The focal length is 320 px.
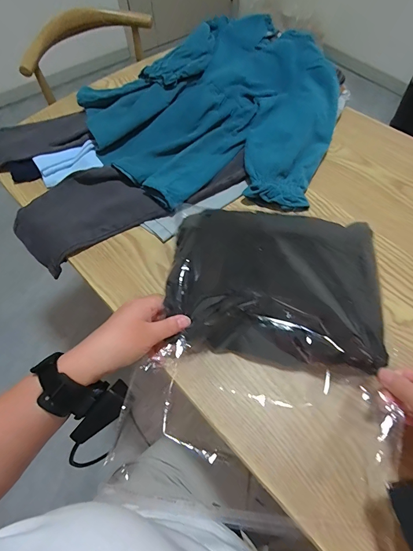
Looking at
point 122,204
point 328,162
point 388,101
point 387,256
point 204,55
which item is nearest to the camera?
point 387,256

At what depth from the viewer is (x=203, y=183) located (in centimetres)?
52.6

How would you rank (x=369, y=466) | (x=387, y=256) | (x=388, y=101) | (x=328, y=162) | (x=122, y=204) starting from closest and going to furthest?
(x=369, y=466) → (x=387, y=256) → (x=122, y=204) → (x=328, y=162) → (x=388, y=101)

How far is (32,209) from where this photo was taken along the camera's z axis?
0.534 metres

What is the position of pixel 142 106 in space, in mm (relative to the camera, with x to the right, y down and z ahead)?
(-117, -307, 594)

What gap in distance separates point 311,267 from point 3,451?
37.1 cm

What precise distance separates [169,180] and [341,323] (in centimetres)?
32.9

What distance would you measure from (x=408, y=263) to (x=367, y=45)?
7.290 feet

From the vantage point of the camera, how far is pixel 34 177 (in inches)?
22.69

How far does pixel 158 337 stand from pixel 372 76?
7.195 ft

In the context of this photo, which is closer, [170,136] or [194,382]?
[194,382]

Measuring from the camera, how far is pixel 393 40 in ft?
6.473

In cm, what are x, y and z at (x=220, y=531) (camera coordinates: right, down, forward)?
(1.8, 32.1, 39.7)

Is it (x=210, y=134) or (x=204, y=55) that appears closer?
(x=210, y=134)

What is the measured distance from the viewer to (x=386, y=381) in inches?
12.71

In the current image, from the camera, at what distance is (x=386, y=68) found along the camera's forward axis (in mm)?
2056

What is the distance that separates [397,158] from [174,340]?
0.497 metres

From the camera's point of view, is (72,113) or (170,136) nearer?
(170,136)

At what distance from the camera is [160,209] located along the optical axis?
0.508 metres

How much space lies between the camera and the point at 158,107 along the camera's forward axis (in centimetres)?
60.3

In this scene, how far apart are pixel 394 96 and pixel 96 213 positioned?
2.051 meters

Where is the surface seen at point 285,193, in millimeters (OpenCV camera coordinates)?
(122, -126, 503)

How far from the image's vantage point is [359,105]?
1.971 m
